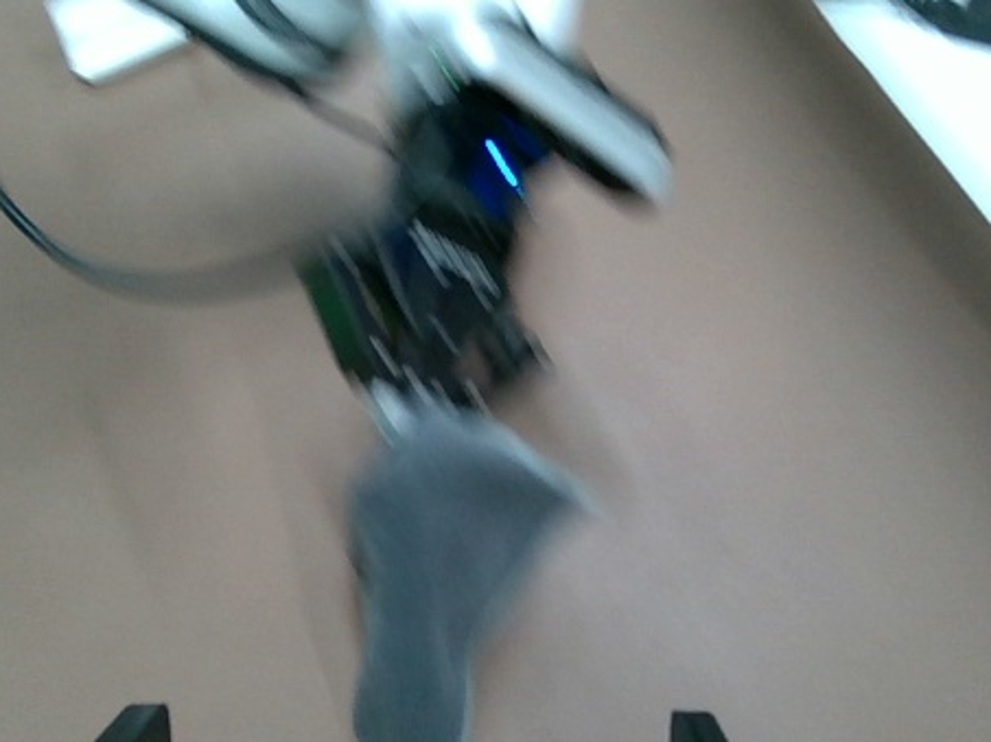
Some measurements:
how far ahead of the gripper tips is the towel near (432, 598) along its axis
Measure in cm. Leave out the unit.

34.8

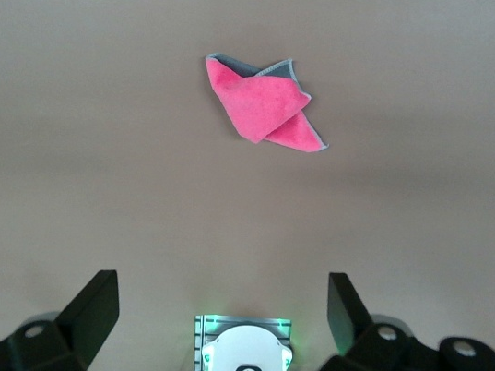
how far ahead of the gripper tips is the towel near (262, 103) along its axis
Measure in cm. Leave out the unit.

37.0

